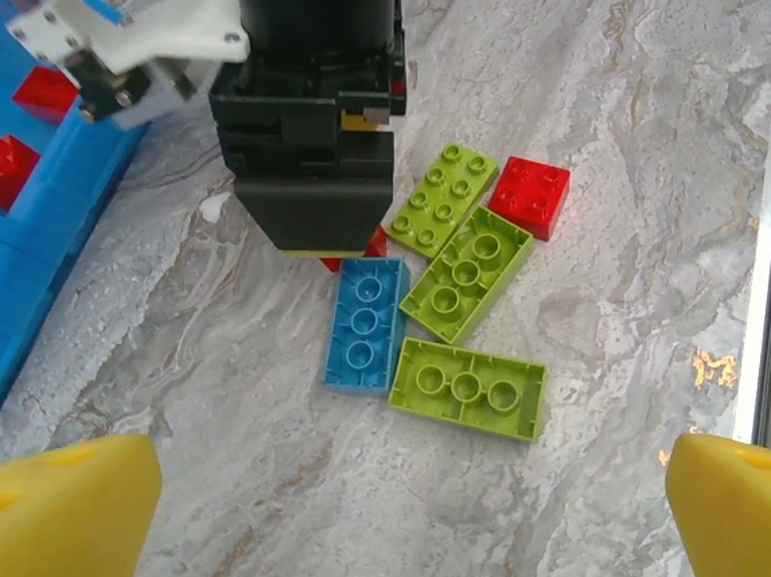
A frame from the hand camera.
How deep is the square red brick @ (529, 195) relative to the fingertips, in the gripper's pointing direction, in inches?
Approx. 7.0in.

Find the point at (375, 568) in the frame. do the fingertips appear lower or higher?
In the frame, the fingertips appear higher than the point at (375, 568).

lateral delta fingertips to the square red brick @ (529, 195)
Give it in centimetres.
5.8cm right, more or less.

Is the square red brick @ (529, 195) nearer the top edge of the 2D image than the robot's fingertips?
Yes.

